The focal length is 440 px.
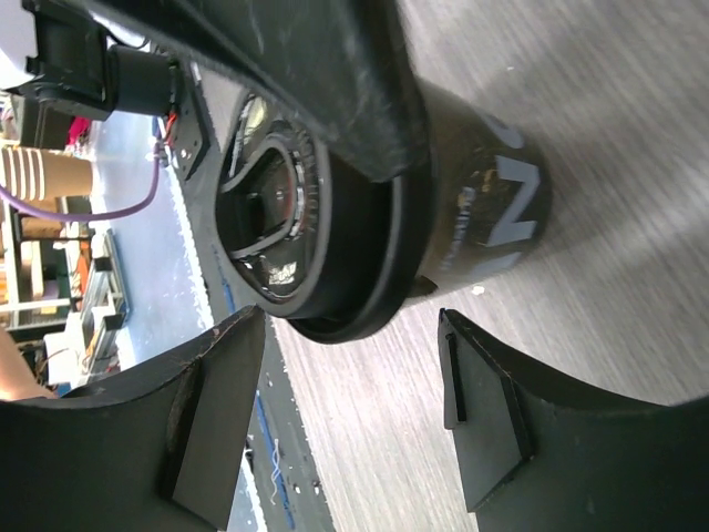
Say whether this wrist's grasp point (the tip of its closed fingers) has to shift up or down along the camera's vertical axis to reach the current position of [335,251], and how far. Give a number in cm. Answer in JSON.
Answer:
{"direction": "up", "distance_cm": 2.1}

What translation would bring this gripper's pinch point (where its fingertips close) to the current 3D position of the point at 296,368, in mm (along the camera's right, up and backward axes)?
(-42, -60, -178)

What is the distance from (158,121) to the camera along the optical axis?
0.54 metres

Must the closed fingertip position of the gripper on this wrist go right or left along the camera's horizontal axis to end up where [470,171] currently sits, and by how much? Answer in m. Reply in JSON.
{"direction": "right", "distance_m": 0.034}

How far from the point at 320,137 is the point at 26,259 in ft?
13.39

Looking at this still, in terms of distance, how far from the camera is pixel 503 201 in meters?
0.13

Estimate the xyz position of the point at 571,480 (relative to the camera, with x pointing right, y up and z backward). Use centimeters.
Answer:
(3.0, -3.0, -5.9)

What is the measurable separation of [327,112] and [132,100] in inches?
17.51

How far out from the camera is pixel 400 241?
9.3cm

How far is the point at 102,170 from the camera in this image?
796 mm

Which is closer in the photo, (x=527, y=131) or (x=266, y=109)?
(x=266, y=109)

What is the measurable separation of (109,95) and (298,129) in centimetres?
40.1

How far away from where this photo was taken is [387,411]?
0.831 ft

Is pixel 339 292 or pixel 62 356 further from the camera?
pixel 62 356

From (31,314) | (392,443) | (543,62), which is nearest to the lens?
(543,62)

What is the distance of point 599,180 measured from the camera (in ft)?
0.52

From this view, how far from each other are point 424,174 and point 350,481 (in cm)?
25.3

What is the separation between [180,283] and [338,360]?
11.66 inches

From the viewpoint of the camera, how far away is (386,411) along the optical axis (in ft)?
0.83

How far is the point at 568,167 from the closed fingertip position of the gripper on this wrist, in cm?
10.3

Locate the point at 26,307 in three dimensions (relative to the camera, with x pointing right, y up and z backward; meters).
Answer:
(-2.501, -0.318, -3.251)

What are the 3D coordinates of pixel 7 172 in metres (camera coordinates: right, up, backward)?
(-0.587, 0.157, -0.722)

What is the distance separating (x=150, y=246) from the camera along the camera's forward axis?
593 millimetres

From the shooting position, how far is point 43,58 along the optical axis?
35.3cm

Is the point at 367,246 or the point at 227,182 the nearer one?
the point at 367,246

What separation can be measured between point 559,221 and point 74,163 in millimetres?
892

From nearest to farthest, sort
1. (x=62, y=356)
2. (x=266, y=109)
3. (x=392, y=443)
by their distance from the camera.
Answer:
1. (x=266, y=109)
2. (x=392, y=443)
3. (x=62, y=356)
